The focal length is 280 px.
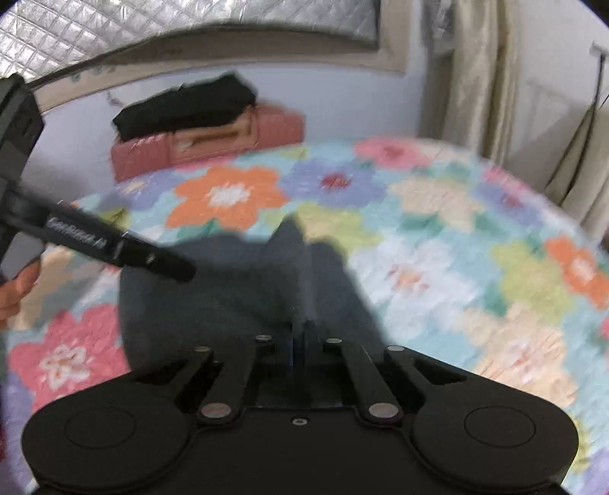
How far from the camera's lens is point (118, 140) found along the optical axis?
1.553 feet

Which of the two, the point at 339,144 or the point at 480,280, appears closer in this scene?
the point at 480,280

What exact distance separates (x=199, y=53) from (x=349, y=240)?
2.378 feet

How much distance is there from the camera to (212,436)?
0.049 meters

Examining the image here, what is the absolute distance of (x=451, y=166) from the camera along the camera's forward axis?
0.527 metres

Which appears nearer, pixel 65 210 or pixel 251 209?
pixel 65 210

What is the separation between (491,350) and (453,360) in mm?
50

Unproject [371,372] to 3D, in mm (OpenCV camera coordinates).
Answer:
(21, 31, 75)

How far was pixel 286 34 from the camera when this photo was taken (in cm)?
65.8

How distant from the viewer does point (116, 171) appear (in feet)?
1.551

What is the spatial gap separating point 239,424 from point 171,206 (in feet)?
1.282

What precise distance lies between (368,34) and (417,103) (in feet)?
1.460

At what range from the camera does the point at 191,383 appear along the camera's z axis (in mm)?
69

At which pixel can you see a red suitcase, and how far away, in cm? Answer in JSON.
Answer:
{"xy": [214, 140], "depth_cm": 54.6}

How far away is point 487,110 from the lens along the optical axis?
2.494 ft

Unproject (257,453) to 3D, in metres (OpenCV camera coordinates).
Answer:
(-0.008, 0.036, 0.045)

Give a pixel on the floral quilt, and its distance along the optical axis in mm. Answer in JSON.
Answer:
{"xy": [475, 289], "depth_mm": 279}

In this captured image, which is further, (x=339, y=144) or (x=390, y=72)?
(x=390, y=72)

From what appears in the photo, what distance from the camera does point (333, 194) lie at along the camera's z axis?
0.415 metres

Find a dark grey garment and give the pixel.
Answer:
[229,300]
